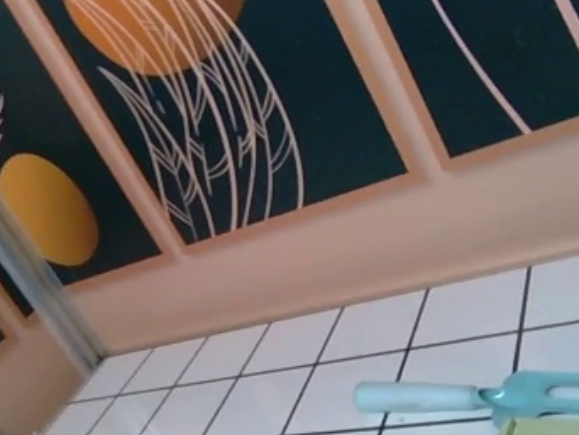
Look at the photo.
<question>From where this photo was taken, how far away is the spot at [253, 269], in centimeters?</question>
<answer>Roughly 82.8 cm</answer>
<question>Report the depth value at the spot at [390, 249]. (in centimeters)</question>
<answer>Roughly 74.4 cm</answer>
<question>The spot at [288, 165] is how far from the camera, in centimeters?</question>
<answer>Roughly 74.1 cm</answer>
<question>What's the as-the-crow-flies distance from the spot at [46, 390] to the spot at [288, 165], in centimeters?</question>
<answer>Roughly 51.1 cm</answer>
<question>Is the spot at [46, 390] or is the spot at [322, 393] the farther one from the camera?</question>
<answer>The spot at [46, 390]</answer>
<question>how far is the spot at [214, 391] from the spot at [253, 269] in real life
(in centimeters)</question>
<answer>Roughly 16.7 cm</answer>
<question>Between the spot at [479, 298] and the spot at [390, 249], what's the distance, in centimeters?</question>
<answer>Roughly 12.6 cm</answer>
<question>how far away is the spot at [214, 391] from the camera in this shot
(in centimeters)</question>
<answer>Roughly 72.6 cm</answer>
